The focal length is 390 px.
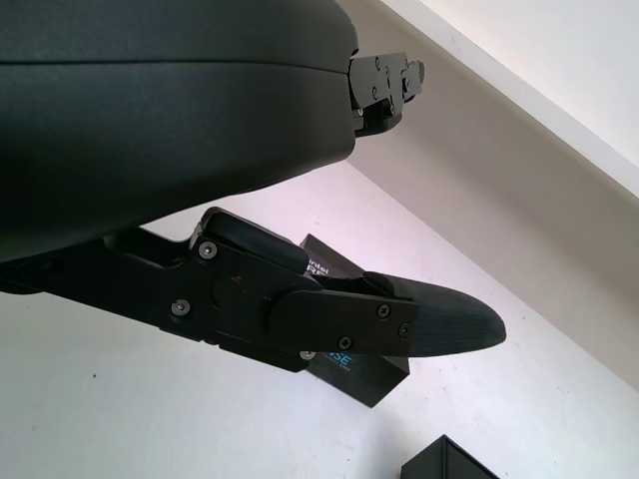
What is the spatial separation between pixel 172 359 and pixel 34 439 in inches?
2.29

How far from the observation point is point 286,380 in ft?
0.684

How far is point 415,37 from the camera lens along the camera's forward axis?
18.77 inches

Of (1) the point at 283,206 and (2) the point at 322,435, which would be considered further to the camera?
(1) the point at 283,206

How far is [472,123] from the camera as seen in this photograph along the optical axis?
1.655 ft

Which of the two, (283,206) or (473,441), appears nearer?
(473,441)

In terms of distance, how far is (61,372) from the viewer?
15.1cm

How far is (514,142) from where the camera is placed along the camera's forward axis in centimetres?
49.6

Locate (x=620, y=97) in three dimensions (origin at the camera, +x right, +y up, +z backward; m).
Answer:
(0.355, 0.165, -0.458)

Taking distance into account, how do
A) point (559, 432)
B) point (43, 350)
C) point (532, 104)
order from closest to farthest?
1. point (43, 350)
2. point (559, 432)
3. point (532, 104)

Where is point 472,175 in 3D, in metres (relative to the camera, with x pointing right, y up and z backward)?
(0.210, 0.085, -0.535)

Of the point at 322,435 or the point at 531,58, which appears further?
the point at 531,58

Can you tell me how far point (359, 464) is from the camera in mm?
195

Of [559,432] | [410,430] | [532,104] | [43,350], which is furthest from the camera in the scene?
[532,104]

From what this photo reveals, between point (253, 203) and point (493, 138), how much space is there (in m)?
0.344

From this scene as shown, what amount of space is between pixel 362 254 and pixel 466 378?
5.38 inches

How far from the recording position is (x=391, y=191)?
22.79 inches

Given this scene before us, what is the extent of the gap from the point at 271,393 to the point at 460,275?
33.7cm

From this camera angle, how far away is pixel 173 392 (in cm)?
17.0

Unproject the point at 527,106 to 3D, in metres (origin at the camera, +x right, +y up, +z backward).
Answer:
(0.235, 0.148, -0.440)

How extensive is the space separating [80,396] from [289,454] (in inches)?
3.61

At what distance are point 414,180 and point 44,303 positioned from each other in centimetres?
48.5

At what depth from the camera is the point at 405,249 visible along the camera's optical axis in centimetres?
43.5
